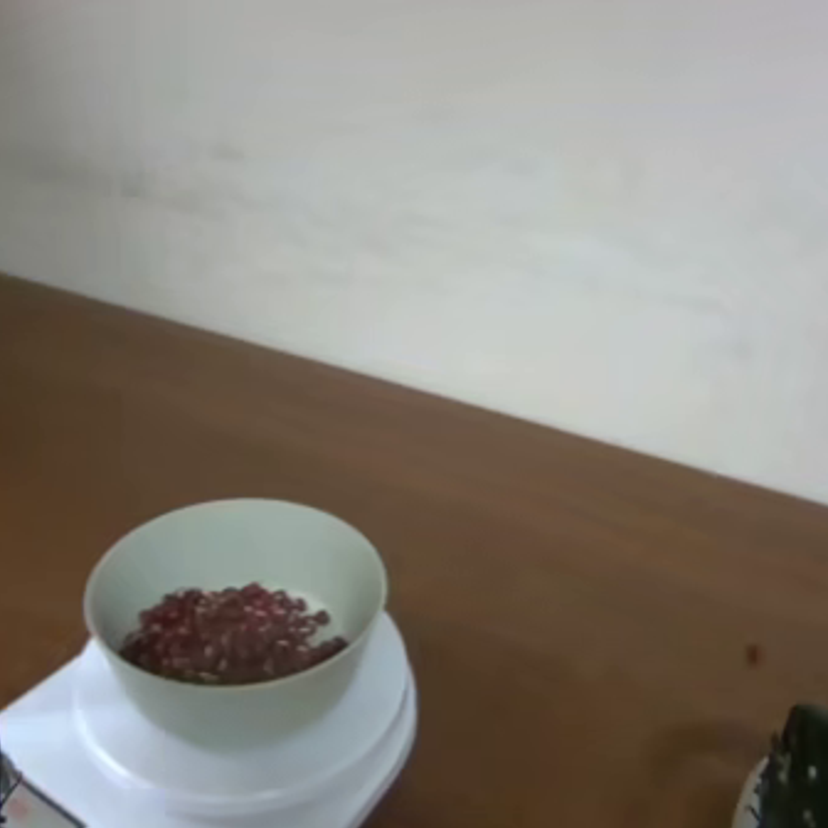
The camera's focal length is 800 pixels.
Tell me the sideways offset of the bowl @ (230, 543) relative to the end effector. A rough figure will do.
=> left 0.08 m
If the hand keeps moving straight where it points, how far until the fingertips are level with the bowl @ (230, 543)? A rough figure will do.
=> 0.25 m
